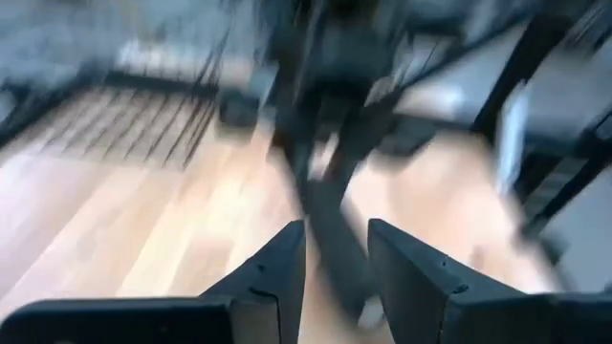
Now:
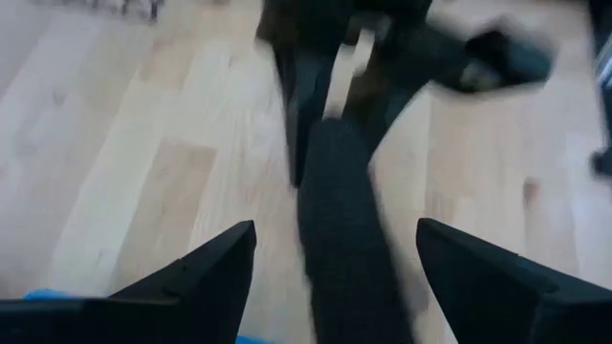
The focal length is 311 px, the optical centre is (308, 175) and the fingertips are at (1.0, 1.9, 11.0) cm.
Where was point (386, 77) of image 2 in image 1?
[344, 154]
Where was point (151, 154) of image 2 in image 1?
[180, 253]
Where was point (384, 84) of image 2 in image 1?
[343, 158]
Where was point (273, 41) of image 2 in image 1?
[282, 144]
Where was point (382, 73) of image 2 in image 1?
[341, 153]
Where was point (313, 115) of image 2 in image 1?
[304, 178]
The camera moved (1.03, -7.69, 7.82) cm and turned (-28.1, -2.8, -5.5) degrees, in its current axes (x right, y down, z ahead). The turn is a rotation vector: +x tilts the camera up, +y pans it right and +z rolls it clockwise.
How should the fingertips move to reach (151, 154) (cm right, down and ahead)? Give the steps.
Match in image 1: (180, 253)
Lens distortion: small
With the camera's turn undone = (180, 253) rotated by (28.1, 2.8, 5.5) degrees = (197, 86)
Parallax in y = 86 − 154 = -68 px
Pixels from centre = 86 − 175 = -89 px
Depth = (focal length × move down − pixels from centre × move ahead) / parallax = (311 × (-7.69) − (-89) × 7.82) / (-68) = (-2391.59 − (-695.98)) / (-68) = -1695.61 / (-68) = 24.9 cm
Right of the camera = (x − centre x) × depth / focal length = (151 − 308) × 24.9 / 311 = -12.6 cm
Down from the camera = (y − centre y) × depth / focal length = (154 − 175) × 24.9 / 311 = -1.7 cm
From the fingertips = (right, down, depth) − fingertips = (-12.6, -1.7, 24.9) − (1.0, 1.9, 11.0) = (-13.6, -3.6, 13.9) cm
Between the fingers? no
